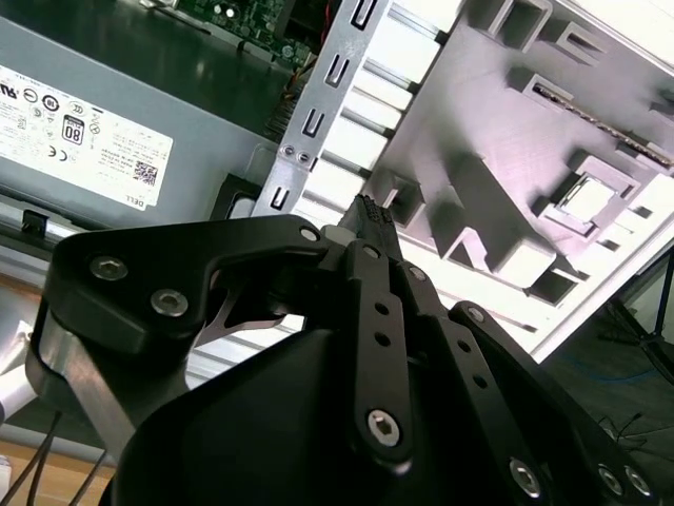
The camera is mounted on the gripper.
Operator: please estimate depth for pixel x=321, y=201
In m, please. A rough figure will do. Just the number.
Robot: 0.38
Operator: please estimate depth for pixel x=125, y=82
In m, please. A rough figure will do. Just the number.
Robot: 0.17
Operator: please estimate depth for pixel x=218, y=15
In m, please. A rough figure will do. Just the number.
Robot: 0.28
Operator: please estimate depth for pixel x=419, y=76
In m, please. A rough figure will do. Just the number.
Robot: 0.32
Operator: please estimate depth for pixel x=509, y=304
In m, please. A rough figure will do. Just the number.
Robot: 0.44
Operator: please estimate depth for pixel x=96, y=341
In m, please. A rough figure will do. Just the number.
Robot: 0.07
